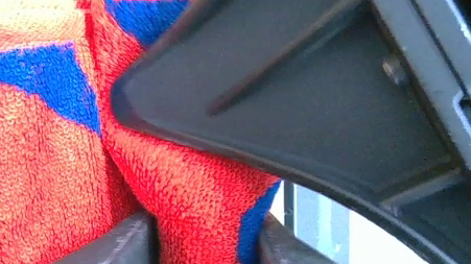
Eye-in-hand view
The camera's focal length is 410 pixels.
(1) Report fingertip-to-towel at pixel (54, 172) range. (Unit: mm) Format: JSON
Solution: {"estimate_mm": 56}
